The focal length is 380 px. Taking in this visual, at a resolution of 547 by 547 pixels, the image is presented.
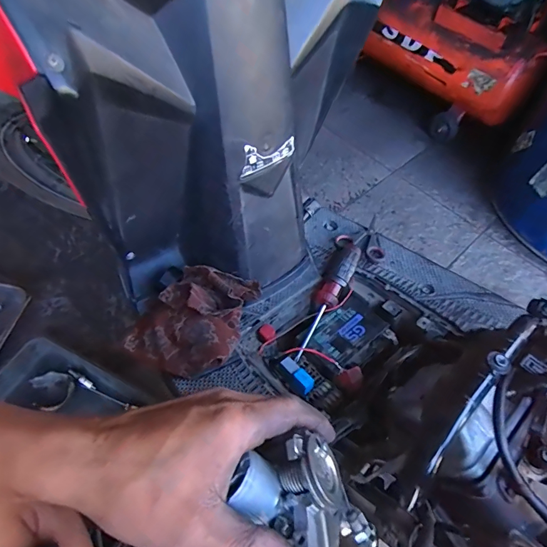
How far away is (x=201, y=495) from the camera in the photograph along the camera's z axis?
19.7 centimetres

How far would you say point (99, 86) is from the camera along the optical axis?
0.289 m

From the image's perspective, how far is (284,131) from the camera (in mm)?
414

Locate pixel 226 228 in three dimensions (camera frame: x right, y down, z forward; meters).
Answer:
(-0.054, -0.052, 0.443)

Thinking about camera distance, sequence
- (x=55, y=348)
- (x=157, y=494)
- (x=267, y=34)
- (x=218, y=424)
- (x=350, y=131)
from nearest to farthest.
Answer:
(x=157, y=494)
(x=218, y=424)
(x=267, y=34)
(x=55, y=348)
(x=350, y=131)

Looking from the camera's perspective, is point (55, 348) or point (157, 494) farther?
point (55, 348)

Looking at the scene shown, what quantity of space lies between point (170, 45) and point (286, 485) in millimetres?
347

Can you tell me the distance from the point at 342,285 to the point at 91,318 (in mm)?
570

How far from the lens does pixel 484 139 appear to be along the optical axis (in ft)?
4.014

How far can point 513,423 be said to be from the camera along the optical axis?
0.333 m

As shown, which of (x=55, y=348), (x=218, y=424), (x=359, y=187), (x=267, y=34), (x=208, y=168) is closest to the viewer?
(x=218, y=424)

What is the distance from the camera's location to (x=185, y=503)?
0.626 ft

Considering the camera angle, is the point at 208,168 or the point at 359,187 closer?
the point at 208,168

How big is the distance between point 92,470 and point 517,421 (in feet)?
1.097

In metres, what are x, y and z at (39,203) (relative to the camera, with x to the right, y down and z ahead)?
(-0.569, -0.170, 0.936)

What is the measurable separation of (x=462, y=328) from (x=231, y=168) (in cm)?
34.4

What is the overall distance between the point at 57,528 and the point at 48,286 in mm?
610

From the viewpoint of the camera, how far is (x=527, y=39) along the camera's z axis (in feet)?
3.174

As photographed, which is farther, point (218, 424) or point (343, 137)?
point (343, 137)

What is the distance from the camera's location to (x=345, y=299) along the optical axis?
1.776ft

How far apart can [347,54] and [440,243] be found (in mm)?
642

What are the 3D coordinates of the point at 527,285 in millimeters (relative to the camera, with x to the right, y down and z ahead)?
(610, 28, 922)

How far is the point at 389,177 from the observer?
110.2cm
